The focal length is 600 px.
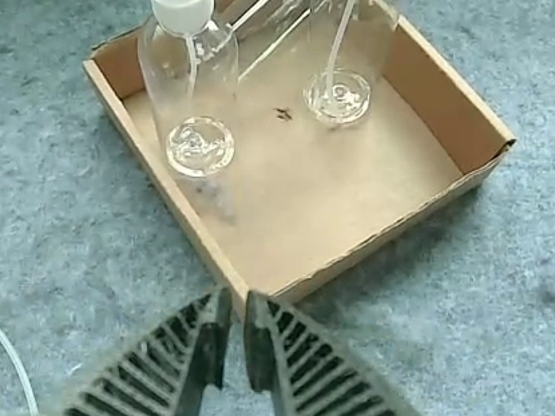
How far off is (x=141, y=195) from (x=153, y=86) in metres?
0.078

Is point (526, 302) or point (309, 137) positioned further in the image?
point (309, 137)

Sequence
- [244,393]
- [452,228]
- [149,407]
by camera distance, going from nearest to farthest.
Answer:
[149,407] → [244,393] → [452,228]

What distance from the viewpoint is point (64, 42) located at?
35.0 cm

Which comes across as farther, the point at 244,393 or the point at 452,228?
the point at 452,228

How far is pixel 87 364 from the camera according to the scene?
275mm

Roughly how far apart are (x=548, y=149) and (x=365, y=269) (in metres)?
0.127

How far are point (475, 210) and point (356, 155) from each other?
0.068 m

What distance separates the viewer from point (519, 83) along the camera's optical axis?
349 millimetres

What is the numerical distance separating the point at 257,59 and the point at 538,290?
19.4 cm

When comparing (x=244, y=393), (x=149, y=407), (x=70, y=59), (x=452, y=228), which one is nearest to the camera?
(x=149, y=407)

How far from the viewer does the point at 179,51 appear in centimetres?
22.9

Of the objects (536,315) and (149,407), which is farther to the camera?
(536,315)

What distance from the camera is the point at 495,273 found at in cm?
30.0

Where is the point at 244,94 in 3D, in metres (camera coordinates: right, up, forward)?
(-0.019, 0.064, 0.336)

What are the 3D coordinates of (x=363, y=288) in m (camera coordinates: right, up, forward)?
(0.042, -0.039, 0.294)

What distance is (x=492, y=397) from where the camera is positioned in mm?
276

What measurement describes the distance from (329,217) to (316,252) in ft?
0.067

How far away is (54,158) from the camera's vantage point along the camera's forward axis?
1.044ft

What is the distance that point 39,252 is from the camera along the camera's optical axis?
0.973 feet

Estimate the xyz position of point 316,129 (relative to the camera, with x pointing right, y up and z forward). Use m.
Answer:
(0.021, 0.043, 0.328)

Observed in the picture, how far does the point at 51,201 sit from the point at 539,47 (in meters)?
0.293

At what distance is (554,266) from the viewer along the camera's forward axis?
30.2cm
